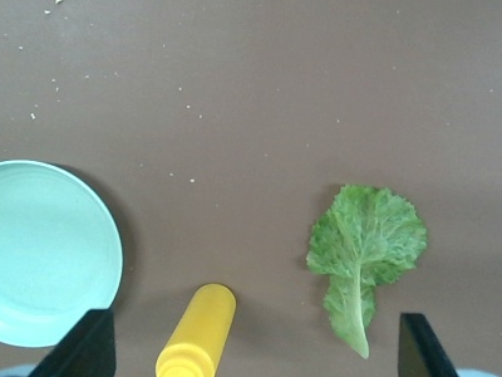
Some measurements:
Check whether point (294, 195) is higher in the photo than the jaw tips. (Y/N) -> Y.
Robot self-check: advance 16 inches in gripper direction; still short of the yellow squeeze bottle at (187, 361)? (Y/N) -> N
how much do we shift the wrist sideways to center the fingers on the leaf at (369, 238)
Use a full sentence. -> The left/right gap between the gripper fingers and the leaf at (369, 238) measures 3.6 inches to the right.
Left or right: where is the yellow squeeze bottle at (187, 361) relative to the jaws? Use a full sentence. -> The yellow squeeze bottle at (187, 361) is positioned to the gripper's left.
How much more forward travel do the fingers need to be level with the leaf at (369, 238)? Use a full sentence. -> Looking down the gripper's axis, the fingertips are behind the leaf at (369, 238) by 12.8 inches.
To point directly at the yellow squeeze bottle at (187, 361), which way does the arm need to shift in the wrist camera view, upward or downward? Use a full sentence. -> For the jaws to point directly at the yellow squeeze bottle at (187, 361), the camera frame direction is down.
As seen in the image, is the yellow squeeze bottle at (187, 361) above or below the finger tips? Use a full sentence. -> The yellow squeeze bottle at (187, 361) appears below the finger tips in the image.
